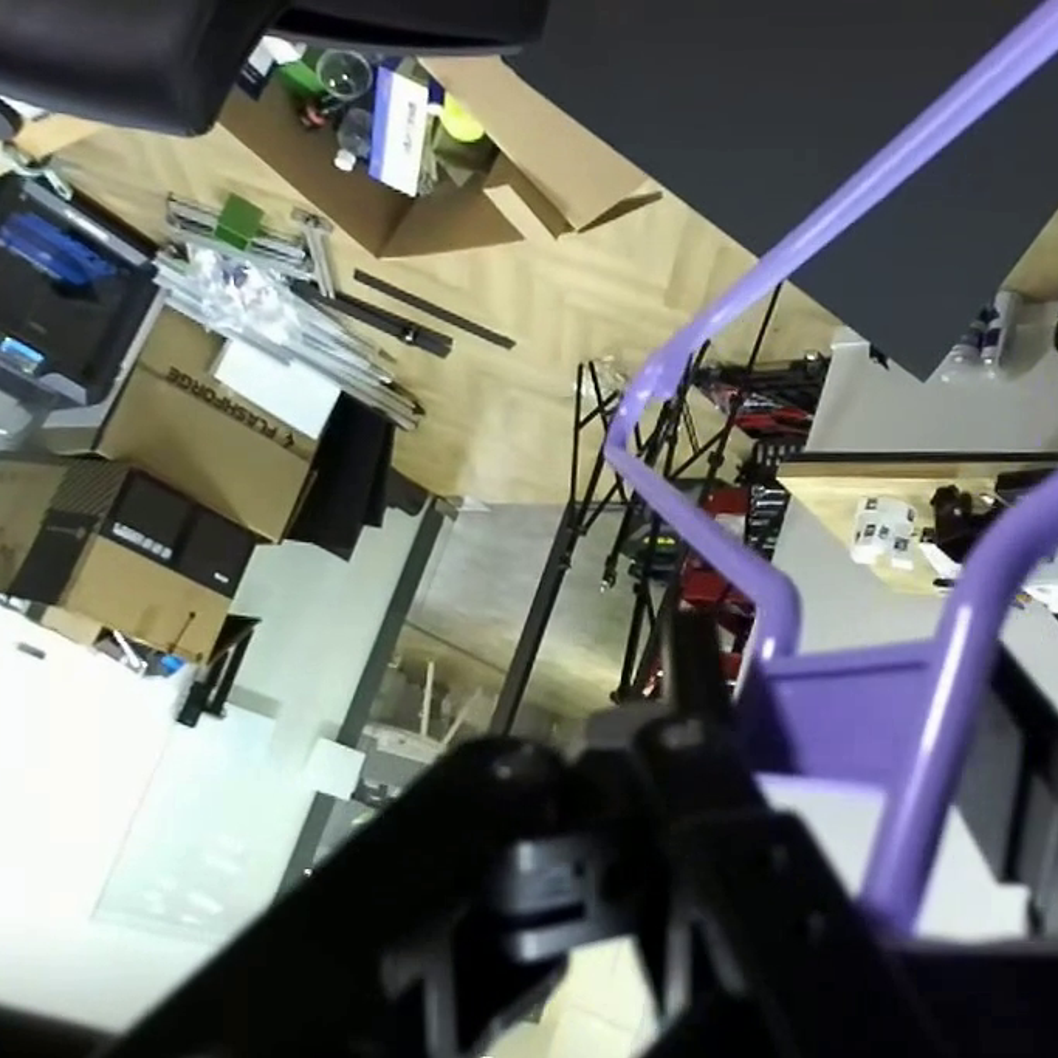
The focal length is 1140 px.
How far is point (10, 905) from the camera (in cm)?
398.9
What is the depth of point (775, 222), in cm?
85.4
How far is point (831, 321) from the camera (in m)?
2.861
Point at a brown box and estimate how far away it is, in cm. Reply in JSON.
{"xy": [175, 423], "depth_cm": 382.2}
